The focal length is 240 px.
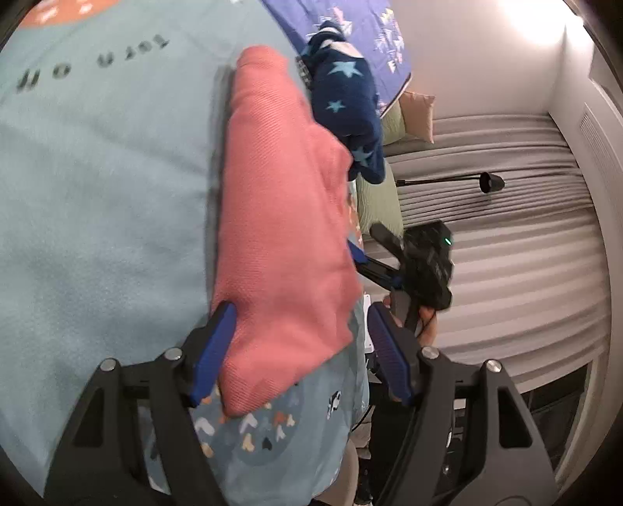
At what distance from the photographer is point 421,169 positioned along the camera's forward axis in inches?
55.60

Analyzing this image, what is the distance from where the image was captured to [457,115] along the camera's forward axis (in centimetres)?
132.2

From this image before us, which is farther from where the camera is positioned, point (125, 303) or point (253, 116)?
point (253, 116)

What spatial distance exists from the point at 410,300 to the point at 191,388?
0.28m

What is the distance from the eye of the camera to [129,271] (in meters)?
0.07

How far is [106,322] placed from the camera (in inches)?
2.41

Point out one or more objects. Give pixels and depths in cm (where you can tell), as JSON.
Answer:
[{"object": "coral knit garment", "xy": [280, 234]}, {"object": "grey curtain", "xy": [505, 273]}, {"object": "teal bedspread", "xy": [96, 175]}, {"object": "black floor lamp", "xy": [487, 183], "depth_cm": 103.6}, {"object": "purple tree-print blanket", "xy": [373, 36]}, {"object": "navy star-print garment", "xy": [347, 105], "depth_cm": 29.9}]

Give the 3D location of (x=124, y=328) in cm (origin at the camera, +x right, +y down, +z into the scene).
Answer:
(-6.6, 3.1, 6.8)

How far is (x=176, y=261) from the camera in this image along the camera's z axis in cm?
9.7

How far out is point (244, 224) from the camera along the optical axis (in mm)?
118

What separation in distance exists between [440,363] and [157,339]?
109 mm

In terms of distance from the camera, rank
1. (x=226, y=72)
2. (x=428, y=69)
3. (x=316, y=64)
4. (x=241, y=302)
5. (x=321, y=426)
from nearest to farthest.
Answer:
1. (x=241, y=302)
2. (x=226, y=72)
3. (x=321, y=426)
4. (x=316, y=64)
5. (x=428, y=69)

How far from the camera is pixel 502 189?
1.06 metres

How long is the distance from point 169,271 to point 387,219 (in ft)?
4.05

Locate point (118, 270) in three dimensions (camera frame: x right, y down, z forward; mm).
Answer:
(-68, 9, 70)

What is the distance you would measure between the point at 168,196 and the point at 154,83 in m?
0.07

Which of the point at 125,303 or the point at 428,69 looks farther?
the point at 428,69

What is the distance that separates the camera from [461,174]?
1.27 m
